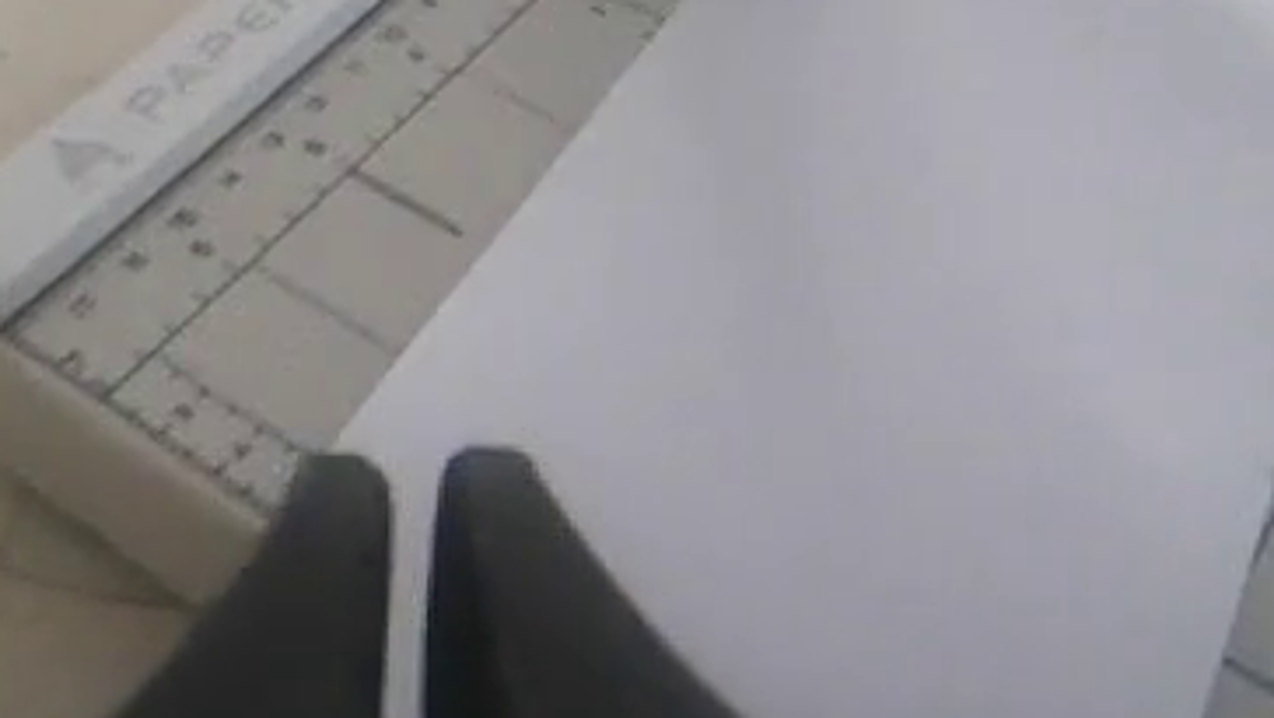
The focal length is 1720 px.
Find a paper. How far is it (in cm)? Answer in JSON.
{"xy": [929, 436], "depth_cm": 22.7}
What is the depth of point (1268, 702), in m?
0.200
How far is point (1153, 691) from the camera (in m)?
0.201
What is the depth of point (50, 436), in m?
0.239
